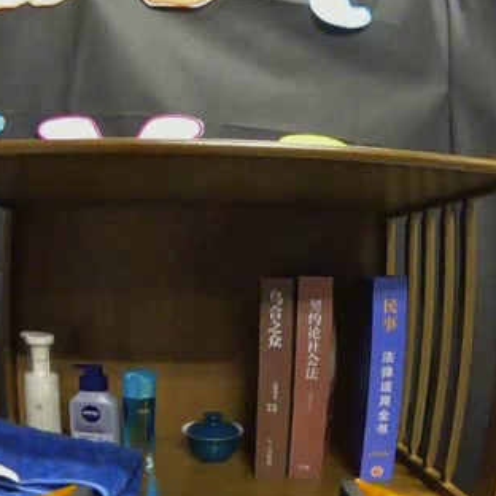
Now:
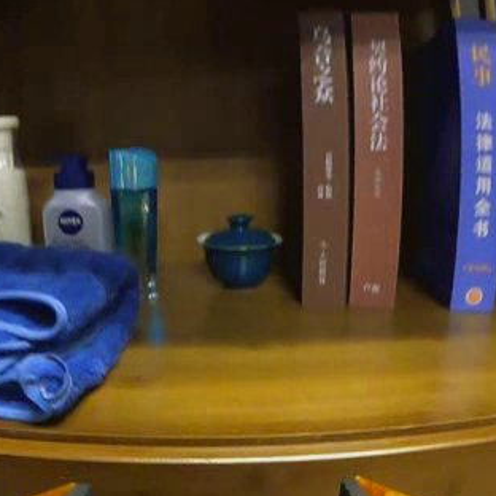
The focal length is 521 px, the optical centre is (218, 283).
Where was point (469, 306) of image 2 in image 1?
[374, 477]
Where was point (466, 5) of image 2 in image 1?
[398, 235]
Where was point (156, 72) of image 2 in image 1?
[154, 291]
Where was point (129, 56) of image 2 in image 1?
[134, 276]
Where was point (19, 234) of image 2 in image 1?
[54, 420]
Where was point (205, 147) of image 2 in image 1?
[189, 351]
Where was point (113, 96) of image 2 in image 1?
[121, 308]
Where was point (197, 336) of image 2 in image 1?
out of view
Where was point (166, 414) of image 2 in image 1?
out of view
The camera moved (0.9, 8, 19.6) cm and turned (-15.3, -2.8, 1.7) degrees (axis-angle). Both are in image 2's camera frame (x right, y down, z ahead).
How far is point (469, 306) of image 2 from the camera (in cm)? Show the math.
In image 1: (374, 477)
Lens distortion: too large to triangulate
Depth by eye ≈ 38.5 cm
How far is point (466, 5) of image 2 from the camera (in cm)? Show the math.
In image 1: (398, 235)
Lens distortion: too large to triangulate
Depth by eye ≈ 45.6 cm
